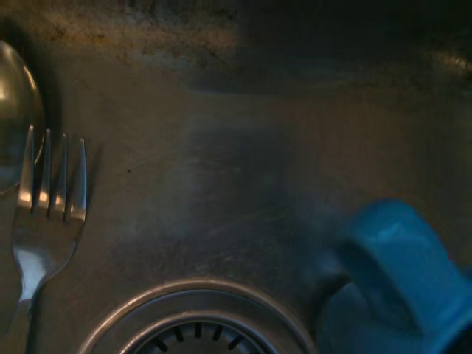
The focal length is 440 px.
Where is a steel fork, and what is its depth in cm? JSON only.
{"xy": [46, 226], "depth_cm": 19.5}
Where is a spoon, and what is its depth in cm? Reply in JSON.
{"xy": [22, 110], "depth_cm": 18.5}
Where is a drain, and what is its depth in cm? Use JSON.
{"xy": [194, 337], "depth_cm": 20.2}
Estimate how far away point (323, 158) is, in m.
0.208
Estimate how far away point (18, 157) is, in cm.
19.0
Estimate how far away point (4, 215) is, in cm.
19.4
